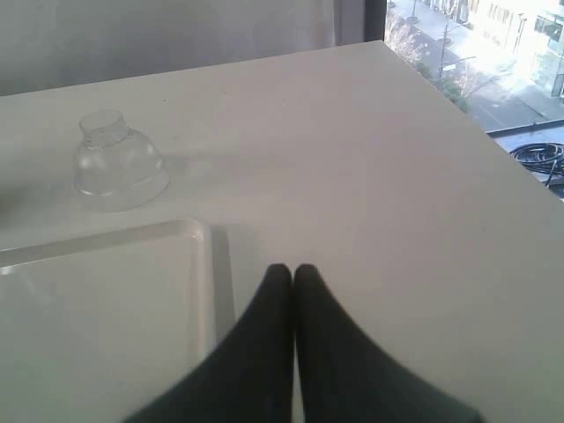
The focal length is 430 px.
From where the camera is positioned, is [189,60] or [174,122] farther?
[189,60]

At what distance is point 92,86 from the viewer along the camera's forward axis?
0.754 metres

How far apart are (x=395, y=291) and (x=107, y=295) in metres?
0.228

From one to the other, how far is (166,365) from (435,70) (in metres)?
1.893

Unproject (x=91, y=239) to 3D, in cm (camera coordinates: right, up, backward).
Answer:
(-17.5, -4.6, -40.2)

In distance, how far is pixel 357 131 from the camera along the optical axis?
0.537m

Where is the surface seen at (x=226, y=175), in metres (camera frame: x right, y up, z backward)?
(-0.060, 0.015, -0.483)

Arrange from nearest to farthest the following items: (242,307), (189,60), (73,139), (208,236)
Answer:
(242,307), (208,236), (73,139), (189,60)

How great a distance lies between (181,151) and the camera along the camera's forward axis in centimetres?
53.9

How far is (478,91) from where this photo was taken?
78.05 inches

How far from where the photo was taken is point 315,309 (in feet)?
0.311

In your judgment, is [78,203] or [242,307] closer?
[242,307]

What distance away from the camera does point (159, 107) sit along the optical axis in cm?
65.7

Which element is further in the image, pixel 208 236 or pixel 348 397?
pixel 208 236

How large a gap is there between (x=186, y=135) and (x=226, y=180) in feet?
0.433

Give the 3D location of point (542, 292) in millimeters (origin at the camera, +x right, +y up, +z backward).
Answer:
(189, -74, -317)

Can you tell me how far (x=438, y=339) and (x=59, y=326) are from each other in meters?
0.276

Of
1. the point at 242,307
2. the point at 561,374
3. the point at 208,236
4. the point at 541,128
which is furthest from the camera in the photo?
the point at 541,128

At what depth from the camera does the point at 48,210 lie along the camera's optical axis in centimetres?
46.0

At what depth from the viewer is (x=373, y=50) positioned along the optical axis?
778mm

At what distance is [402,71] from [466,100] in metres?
1.486

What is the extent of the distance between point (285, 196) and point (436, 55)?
5.532 feet

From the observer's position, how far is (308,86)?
0.668 metres
